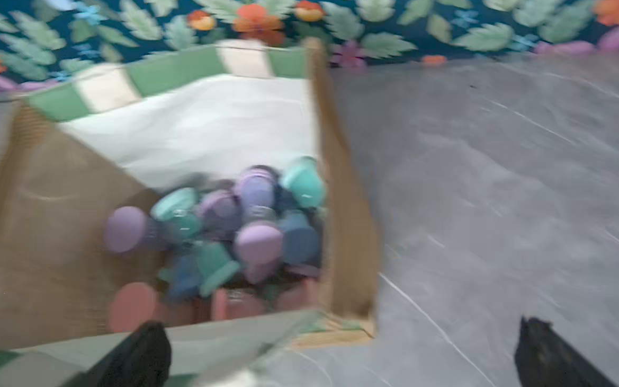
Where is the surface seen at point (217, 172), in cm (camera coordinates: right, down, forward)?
(-10.7, -2.6, 42.4)

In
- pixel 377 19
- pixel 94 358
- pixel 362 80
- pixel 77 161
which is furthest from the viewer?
pixel 362 80

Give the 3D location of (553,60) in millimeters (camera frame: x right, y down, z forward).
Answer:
(346, -177, 469)

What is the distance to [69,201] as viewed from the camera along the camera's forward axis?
12.34 inches

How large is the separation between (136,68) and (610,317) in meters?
0.491

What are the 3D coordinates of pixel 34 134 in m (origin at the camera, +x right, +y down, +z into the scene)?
(-0.208, -0.043, 0.277)

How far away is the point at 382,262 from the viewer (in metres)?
0.424

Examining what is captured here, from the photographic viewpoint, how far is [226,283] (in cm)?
40.8

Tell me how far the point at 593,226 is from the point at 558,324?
0.111 metres

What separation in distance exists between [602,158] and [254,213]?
1.359ft

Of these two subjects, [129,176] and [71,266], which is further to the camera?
[129,176]

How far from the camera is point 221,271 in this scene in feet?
1.270

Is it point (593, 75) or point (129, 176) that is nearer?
point (129, 176)

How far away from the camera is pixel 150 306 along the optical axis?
0.341 m

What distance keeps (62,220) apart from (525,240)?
457 millimetres

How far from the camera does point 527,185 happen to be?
0.419 metres

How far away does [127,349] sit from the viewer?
8.7 centimetres

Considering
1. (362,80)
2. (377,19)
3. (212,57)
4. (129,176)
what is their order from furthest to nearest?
(362,80)
(377,19)
(129,176)
(212,57)

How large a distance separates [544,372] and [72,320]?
0.338 m

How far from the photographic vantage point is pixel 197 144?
368mm

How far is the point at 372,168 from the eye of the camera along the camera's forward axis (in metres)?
0.467

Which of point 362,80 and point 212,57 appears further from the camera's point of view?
point 362,80

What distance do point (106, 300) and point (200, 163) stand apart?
5.82 inches
